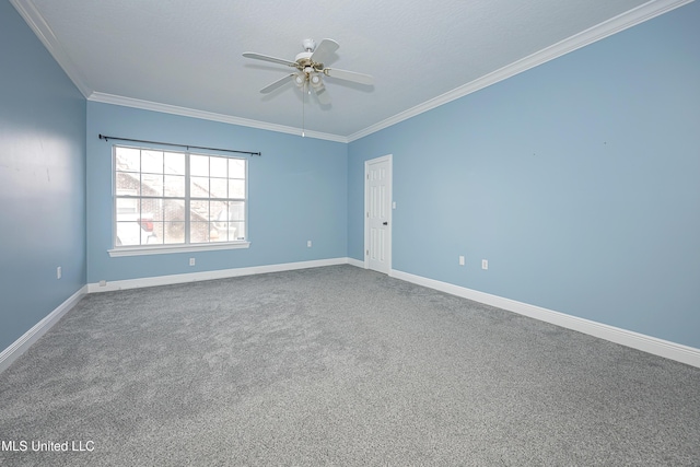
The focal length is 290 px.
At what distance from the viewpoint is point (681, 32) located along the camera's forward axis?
6.98 feet

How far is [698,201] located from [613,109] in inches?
36.8

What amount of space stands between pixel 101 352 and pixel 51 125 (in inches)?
88.6

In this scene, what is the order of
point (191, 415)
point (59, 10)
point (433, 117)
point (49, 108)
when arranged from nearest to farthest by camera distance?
point (191, 415) → point (59, 10) → point (49, 108) → point (433, 117)

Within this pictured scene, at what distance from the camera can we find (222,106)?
4.32 metres

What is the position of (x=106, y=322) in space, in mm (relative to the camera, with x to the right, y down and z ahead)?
(-2411, 878, 2910)

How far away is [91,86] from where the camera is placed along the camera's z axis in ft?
12.1

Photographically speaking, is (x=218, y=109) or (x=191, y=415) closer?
(x=191, y=415)

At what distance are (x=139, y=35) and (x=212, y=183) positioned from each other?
2405mm

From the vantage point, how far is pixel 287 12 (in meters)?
2.32

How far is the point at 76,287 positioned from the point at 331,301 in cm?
304

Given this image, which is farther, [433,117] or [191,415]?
[433,117]

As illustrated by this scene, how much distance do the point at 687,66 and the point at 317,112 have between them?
3.84m

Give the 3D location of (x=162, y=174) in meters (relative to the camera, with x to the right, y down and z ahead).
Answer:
(-2.83, -0.89, 4.43)

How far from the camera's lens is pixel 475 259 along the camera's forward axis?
144 inches

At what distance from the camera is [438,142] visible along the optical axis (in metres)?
4.11

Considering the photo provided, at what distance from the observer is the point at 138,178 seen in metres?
4.26

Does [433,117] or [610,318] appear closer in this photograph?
[610,318]

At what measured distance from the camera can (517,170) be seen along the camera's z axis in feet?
10.4

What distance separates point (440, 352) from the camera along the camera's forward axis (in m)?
2.29

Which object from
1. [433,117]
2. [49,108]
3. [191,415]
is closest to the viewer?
[191,415]

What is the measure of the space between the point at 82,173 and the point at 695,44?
19.9ft

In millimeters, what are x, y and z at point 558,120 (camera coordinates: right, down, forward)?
(1999, -1081, 2818)
